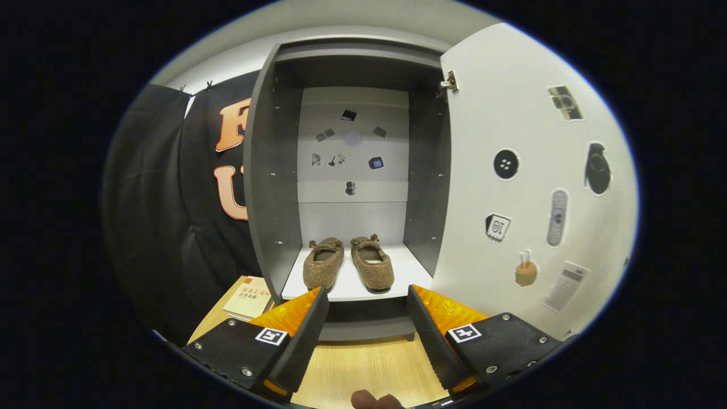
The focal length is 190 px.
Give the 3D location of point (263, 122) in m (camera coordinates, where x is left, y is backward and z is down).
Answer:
(0.182, -0.252, -0.178)

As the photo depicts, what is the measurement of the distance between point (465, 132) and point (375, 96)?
0.379m

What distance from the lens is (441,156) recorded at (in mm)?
344

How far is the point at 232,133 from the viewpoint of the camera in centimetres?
57.8

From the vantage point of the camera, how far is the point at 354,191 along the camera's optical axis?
0.535 m

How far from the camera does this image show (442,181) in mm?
347

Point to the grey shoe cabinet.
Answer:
[272, 170]

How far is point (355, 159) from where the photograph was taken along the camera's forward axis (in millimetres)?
518

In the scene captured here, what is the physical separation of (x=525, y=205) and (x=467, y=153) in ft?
0.440

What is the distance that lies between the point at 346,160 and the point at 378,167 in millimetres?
97

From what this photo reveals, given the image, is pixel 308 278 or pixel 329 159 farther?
pixel 329 159

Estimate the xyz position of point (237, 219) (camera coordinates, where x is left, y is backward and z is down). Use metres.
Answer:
(0.571, -0.667, 0.038)

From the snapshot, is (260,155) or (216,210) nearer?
(260,155)

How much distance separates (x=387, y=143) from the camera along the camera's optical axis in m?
0.520

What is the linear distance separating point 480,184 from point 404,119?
0.401m

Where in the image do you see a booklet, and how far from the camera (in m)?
(249, 297), 0.480 m

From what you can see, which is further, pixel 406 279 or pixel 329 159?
pixel 329 159

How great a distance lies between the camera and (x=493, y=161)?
19.7 centimetres

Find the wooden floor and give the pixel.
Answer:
(363, 363)

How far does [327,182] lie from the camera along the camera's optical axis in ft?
1.700
